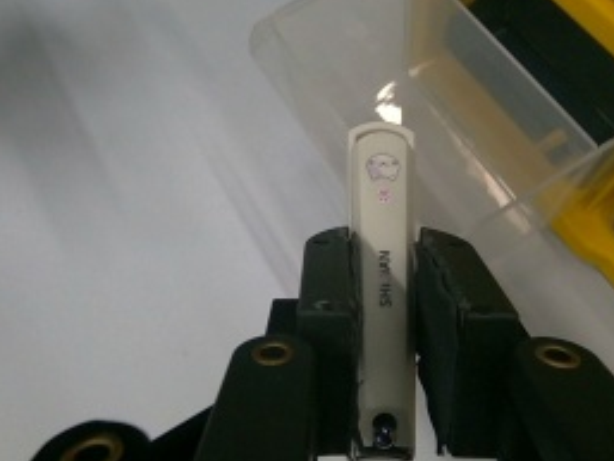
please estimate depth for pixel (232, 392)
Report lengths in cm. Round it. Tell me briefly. Depth: 6 cm.
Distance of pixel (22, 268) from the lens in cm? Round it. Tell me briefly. Depth: 29 cm.
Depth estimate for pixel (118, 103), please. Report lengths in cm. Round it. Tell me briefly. Close to 33 cm.
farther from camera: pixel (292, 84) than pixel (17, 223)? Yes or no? no
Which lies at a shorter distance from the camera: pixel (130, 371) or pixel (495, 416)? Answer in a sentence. It looks like pixel (495, 416) is nearer.
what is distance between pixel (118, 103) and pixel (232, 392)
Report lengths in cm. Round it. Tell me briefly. About 30 cm apart.
